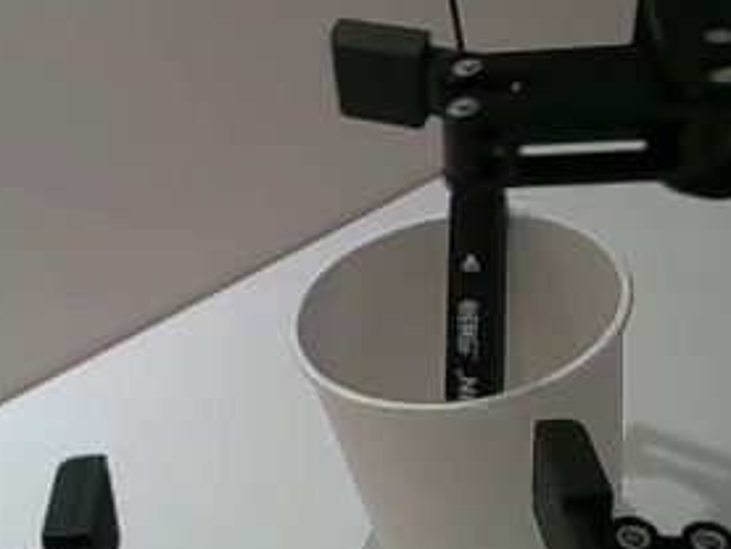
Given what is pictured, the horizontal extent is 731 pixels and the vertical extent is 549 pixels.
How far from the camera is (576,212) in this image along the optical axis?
0.524m

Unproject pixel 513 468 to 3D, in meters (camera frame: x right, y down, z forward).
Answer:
(0.034, 0.044, 0.254)

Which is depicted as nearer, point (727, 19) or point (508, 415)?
point (727, 19)

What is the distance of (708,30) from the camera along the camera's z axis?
7.01 inches

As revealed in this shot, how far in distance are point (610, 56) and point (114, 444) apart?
30.6 cm

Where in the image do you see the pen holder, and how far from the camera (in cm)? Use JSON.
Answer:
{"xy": [476, 526], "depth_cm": 26.7}

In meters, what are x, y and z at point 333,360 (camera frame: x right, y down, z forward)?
(-0.009, 0.023, 0.295)

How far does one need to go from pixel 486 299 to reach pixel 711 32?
0.132 meters

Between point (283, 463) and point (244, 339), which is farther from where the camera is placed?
point (244, 339)

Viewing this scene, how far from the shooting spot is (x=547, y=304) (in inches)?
12.21

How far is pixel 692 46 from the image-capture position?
175 mm

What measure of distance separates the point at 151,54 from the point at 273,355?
145 millimetres

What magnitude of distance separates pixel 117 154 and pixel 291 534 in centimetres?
18.8

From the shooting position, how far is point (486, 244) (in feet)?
0.971

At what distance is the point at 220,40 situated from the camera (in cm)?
47.3

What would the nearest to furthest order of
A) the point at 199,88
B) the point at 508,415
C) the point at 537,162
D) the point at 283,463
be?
the point at 537,162, the point at 508,415, the point at 283,463, the point at 199,88

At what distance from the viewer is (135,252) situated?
48.6 centimetres

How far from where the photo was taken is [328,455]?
406mm
